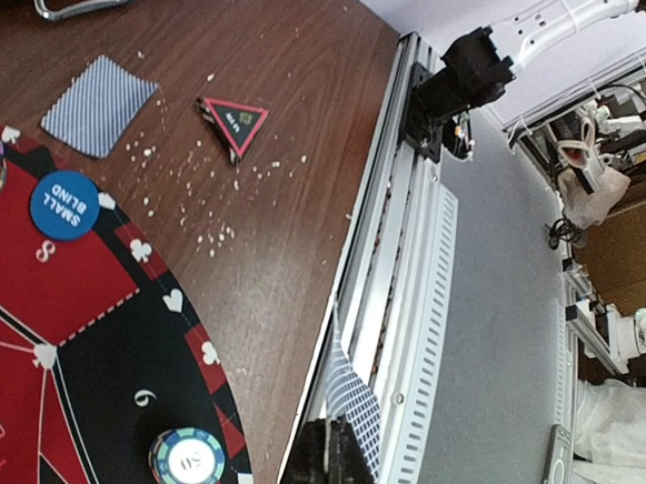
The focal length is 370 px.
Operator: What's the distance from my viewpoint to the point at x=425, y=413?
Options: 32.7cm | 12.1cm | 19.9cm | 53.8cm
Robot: 32.7cm
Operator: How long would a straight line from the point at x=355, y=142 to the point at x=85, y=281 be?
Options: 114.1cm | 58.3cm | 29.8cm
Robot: 29.8cm
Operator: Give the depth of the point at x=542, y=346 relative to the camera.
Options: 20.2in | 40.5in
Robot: 20.2in
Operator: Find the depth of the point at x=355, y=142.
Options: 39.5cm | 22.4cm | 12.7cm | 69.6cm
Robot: 39.5cm
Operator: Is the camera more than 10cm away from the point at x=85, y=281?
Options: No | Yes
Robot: Yes
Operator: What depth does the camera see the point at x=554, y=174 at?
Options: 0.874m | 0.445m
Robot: 0.874m
